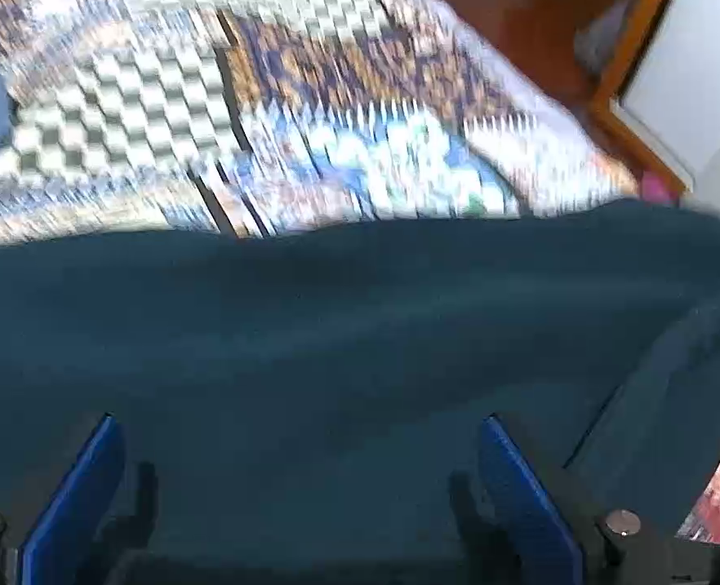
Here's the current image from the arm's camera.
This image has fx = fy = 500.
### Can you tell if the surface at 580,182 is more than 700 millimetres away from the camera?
No.

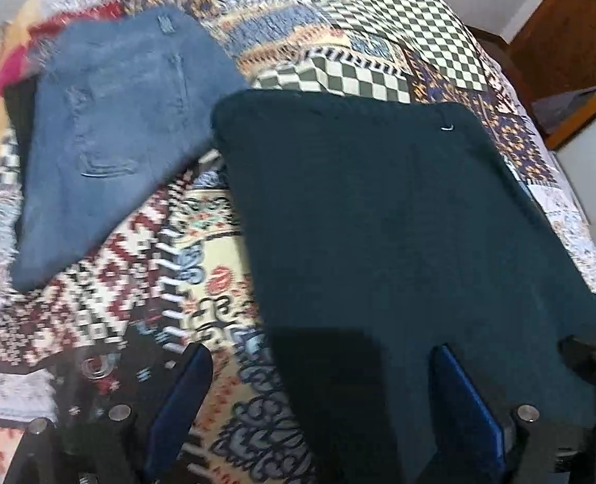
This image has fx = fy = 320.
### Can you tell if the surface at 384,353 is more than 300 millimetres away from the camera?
No.

